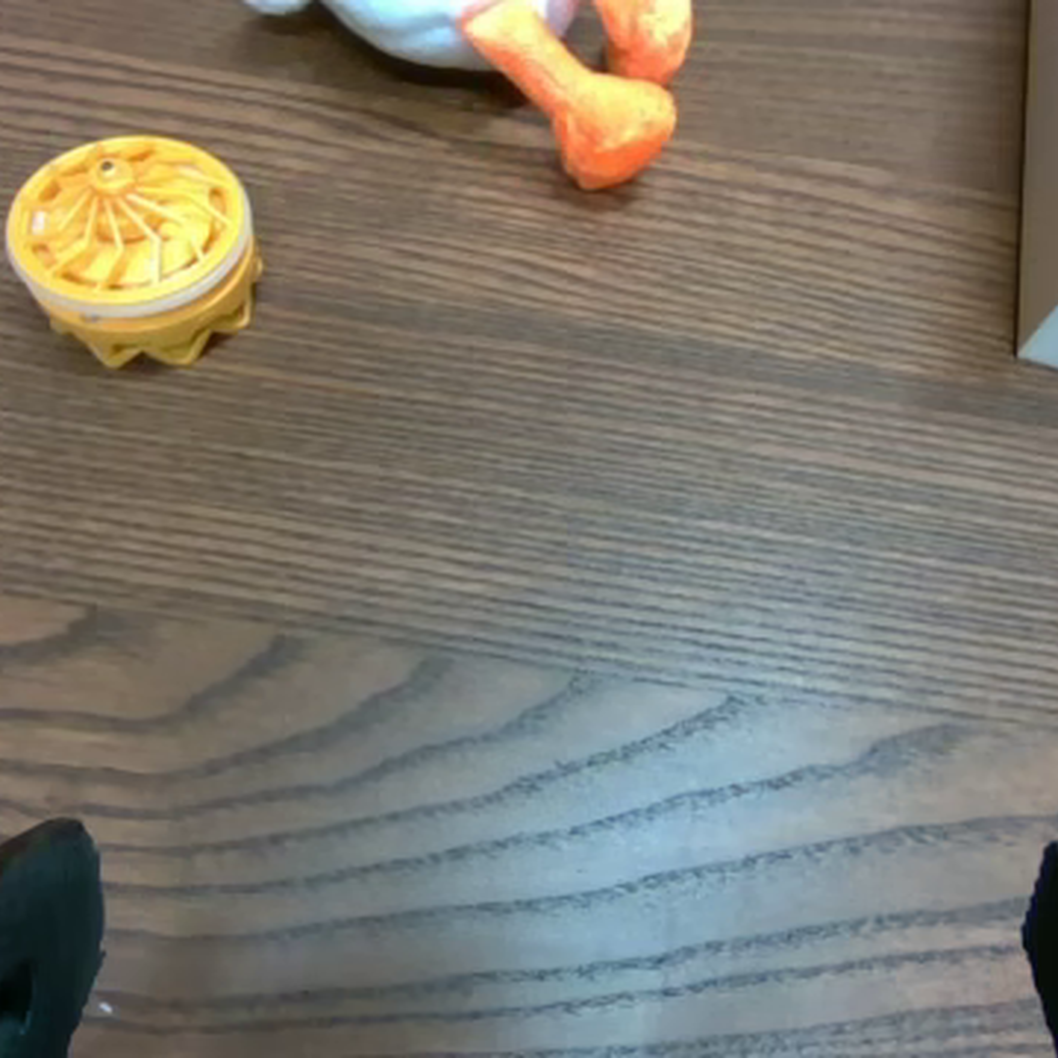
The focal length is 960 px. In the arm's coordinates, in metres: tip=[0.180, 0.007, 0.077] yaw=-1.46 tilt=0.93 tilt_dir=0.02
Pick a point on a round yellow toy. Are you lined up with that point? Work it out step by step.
Round yellow toy: at (133, 251)
Where the gripper would land if it went straight down: (504, 933)
Gap right in the image ≈ -0.085 m
Gap up in the image ≈ 0.131 m
Image right, in the arm's axes = (cos(yaw), sin(yaw)) = (cos(-1.46), sin(-1.46)) = (0.111, -0.994)
Image up, in the arm's axes = (-sin(yaw), cos(yaw)) = (0.994, 0.111)
Move = gap right × image right + gap up × image up = -0.085 × (0.111, -0.994) + 0.131 × (0.994, 0.111) = (0.121, 0.099) m
Goal = tip + move = (0.180, 0.007) + (0.121, 0.099) = (0.301, 0.106) m
Distance to move = √(0.121² + 0.099²) = 0.156 m
Lined up (within 0.02 m)? 0.156 ≥ 0.02, so no
